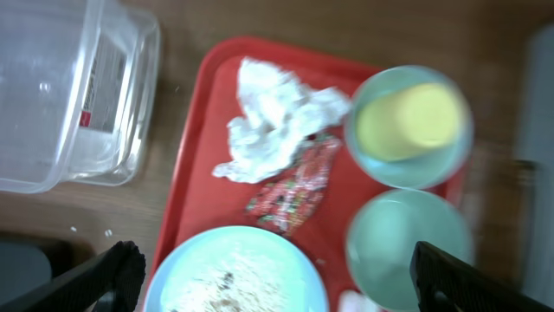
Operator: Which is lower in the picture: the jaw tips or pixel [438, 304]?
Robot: Pixel [438, 304] is lower in the picture.
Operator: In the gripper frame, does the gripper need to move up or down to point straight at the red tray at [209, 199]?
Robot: Move down.
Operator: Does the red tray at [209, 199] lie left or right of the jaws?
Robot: I'd say left.
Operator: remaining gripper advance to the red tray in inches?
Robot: Close to 7.3 inches.
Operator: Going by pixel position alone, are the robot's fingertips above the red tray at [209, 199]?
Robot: No.
